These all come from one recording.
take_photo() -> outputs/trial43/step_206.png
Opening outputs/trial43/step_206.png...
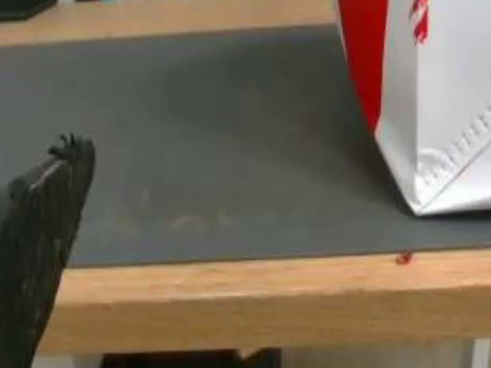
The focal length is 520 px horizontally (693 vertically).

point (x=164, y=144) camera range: 377 mm
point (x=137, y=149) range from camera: 374 mm
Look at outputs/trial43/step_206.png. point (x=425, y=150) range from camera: 260 mm
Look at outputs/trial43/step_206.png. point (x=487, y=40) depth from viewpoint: 240 mm
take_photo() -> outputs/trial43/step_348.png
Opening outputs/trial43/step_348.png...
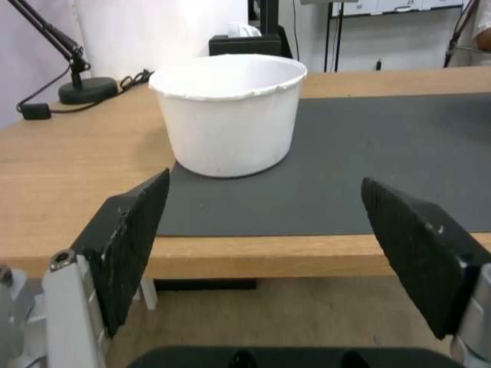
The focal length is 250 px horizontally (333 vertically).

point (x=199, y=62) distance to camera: 458 mm
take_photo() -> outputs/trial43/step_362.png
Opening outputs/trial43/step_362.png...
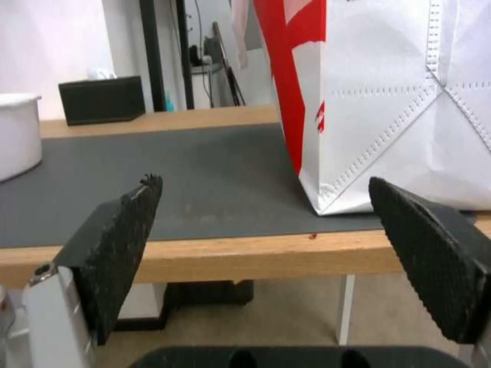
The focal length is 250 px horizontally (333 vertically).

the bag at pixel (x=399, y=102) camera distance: 237 mm
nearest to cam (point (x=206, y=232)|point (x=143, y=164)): point (x=206, y=232)
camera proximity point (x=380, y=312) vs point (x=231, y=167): point (x=231, y=167)
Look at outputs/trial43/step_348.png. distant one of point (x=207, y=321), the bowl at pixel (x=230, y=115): point (x=207, y=321)
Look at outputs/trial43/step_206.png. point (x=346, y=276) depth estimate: 249 mm
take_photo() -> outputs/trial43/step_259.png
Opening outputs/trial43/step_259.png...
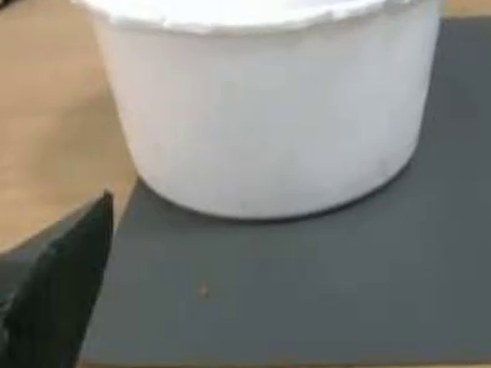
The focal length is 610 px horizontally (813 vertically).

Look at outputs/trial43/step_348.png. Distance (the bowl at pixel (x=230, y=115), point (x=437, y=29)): 3541 mm
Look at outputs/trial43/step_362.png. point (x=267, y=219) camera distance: 285 mm
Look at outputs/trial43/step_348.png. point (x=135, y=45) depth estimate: 806 mm
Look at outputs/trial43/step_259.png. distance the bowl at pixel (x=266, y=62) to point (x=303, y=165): 53 mm
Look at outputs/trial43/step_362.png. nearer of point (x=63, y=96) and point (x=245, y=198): point (x=245, y=198)
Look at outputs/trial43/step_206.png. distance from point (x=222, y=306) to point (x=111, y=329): 57 mm
